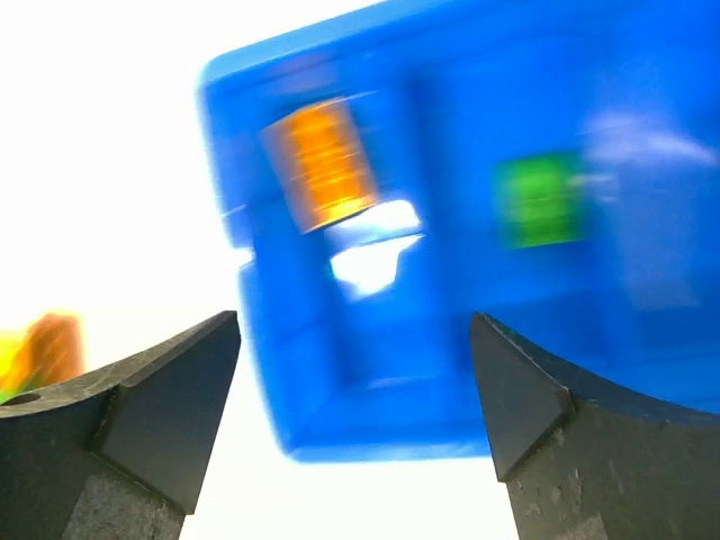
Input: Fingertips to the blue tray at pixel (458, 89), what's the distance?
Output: 6.6 inches
